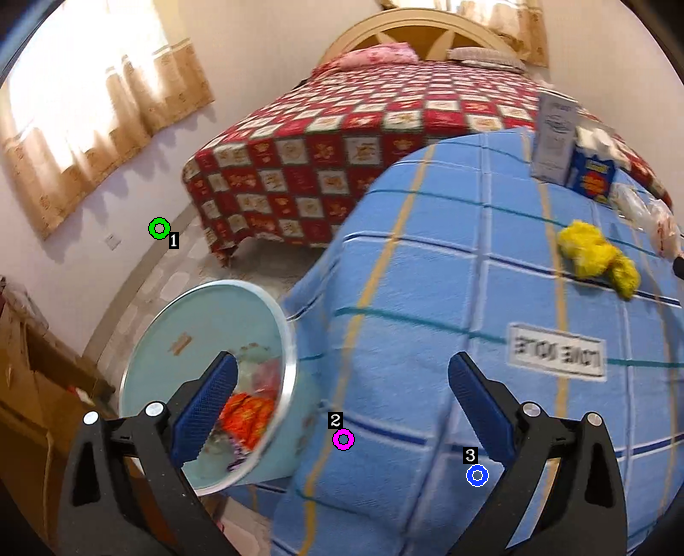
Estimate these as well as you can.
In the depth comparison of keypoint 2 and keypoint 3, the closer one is keypoint 3.
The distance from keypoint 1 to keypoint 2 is 1825 mm.
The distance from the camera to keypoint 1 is 1426 mm.
